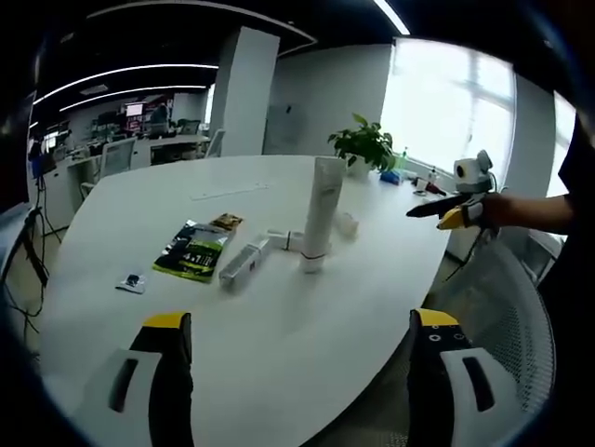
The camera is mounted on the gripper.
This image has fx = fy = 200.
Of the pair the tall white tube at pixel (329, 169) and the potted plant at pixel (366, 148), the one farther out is the potted plant.
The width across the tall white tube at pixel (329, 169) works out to 0.035 m.
